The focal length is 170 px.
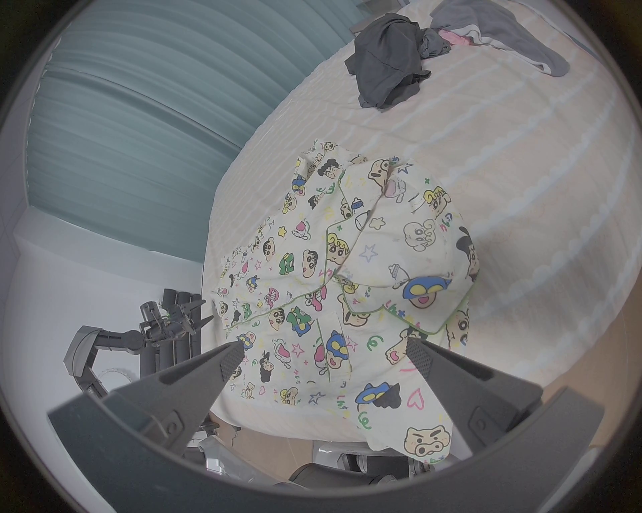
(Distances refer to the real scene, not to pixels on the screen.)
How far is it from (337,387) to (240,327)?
29.2 centimetres

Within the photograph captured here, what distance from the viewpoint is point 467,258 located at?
5.22 inches

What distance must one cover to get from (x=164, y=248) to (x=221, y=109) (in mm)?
1747

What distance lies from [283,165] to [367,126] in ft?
0.953

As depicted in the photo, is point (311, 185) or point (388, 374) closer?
point (388, 374)

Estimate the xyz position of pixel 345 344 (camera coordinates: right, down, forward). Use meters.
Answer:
(0.032, 0.113, 0.207)

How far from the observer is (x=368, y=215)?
0.234 metres

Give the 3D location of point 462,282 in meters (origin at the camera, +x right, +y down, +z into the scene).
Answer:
(0.135, 0.025, 0.135)

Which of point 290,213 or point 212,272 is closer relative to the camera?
point 290,213

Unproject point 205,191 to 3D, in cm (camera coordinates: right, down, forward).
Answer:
(-112.1, -63.0, 142.7)

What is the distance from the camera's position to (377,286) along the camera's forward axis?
19.9cm

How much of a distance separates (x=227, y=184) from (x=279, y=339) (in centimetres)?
105.7

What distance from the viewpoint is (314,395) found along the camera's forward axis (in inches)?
8.40

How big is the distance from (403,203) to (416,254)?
74mm

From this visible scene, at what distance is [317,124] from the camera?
1.415ft

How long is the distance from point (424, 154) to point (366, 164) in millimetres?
88

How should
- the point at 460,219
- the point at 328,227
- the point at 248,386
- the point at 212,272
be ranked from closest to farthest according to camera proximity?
the point at 460,219 < the point at 328,227 < the point at 248,386 < the point at 212,272

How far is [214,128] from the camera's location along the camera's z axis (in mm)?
1014

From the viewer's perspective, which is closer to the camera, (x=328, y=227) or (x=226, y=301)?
(x=328, y=227)

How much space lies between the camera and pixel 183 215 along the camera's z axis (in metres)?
1.520

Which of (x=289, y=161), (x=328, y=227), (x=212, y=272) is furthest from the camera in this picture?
(x=212, y=272)

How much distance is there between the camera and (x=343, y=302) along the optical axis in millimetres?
225

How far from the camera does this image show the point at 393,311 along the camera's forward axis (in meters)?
0.171
